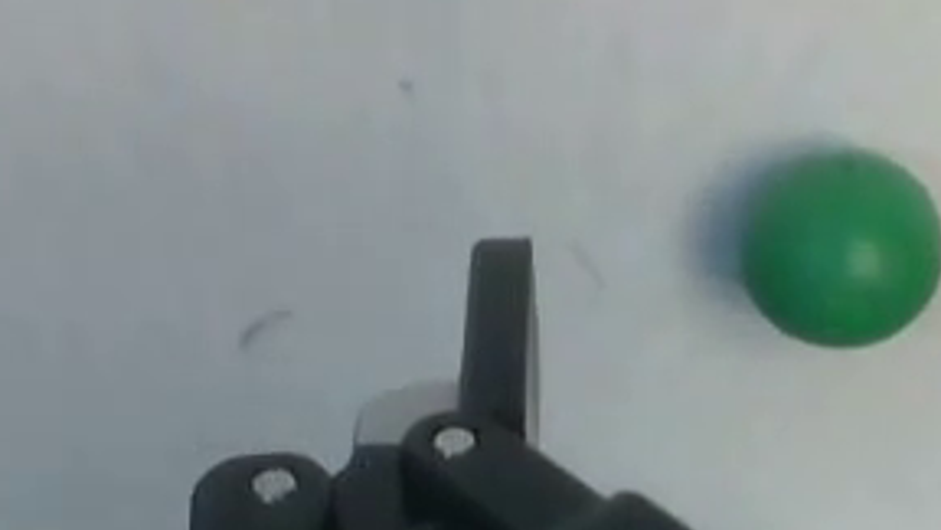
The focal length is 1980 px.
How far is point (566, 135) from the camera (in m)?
0.442
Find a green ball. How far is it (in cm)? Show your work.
Location: (844, 227)
Opposite edges: (842, 152), (842, 345)
Size in pixels = 345 - 152 = 193 px
Actual size ≈ 4.0 cm
Distance = focal length * actual size / size in pixels = 1980 * 4.0 / 193 = 41.0 cm
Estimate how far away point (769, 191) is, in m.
0.430
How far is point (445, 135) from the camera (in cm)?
44.3
